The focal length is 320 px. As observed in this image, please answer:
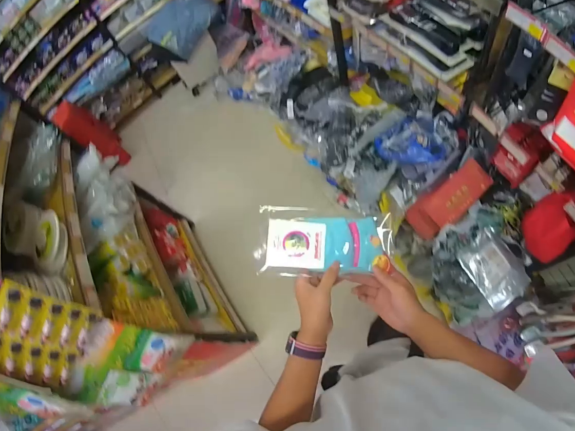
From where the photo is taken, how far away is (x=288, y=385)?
43.5 centimetres

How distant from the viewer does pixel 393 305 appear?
0.471m

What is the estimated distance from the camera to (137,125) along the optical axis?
91.46 inches

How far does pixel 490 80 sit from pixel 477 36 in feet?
0.461

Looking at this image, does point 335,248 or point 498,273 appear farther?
point 498,273

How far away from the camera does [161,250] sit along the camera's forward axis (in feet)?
4.718

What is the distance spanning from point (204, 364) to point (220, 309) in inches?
12.17

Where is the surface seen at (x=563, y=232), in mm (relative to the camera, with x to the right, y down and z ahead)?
(764, 44, 629)

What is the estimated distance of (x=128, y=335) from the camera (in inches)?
25.48

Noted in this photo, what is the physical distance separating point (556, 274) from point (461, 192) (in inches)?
18.65

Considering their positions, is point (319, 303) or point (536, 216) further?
point (536, 216)

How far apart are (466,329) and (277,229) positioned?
1100mm

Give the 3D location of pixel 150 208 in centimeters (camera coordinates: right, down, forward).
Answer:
(-67.6, -3.6, 144.5)

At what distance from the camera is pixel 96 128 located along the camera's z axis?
2.144 metres

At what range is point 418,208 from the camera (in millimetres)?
1102

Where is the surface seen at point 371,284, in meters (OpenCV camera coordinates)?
(0.141, 0.119, 0.514)

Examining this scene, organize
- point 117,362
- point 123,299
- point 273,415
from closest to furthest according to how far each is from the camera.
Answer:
point 273,415
point 117,362
point 123,299

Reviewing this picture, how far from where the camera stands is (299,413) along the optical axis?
0.419 meters

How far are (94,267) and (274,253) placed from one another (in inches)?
28.66

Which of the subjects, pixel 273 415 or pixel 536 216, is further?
pixel 536 216

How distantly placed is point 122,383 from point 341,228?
2.214ft

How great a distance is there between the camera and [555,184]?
596 mm

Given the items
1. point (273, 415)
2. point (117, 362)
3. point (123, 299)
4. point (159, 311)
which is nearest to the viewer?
point (273, 415)
